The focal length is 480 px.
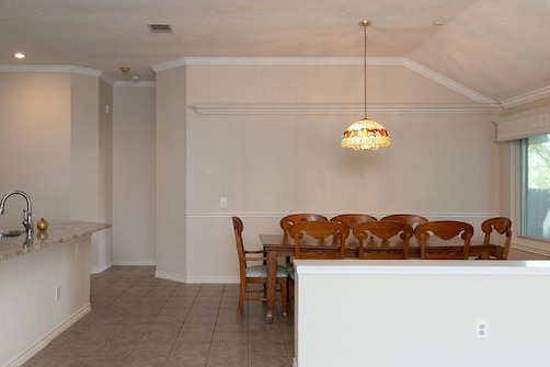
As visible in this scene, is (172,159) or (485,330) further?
(172,159)

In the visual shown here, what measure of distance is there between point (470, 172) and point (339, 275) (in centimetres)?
386

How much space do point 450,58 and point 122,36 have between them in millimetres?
3536

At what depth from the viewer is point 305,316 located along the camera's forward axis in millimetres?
2858

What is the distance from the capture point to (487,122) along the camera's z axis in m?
6.10

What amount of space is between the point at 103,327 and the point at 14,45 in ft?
11.0

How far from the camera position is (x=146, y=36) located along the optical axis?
16.6 ft

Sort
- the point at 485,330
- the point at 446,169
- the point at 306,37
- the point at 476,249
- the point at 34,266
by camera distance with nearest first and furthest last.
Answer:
the point at 485,330
the point at 34,266
the point at 476,249
the point at 306,37
the point at 446,169

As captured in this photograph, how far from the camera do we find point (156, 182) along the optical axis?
656cm

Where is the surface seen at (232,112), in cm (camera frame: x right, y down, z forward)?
(-52, -87, 594)

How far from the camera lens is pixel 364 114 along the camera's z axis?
5.98 metres

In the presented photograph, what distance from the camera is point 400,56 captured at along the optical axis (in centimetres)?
590

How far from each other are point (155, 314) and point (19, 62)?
380cm

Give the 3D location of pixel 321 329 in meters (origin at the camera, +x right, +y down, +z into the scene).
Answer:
(0.28, 0.87, 2.87)

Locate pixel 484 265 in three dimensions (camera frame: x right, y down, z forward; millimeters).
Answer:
(1254, 493, 2946)

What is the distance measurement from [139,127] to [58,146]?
4.14ft

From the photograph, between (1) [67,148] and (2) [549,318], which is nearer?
(2) [549,318]

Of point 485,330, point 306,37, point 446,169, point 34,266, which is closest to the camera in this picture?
point 485,330

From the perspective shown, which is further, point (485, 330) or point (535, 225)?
point (535, 225)

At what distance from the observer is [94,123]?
6420 mm

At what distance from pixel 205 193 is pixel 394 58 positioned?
283cm

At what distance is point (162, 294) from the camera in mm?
5300

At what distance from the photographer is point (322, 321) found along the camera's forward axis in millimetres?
2867
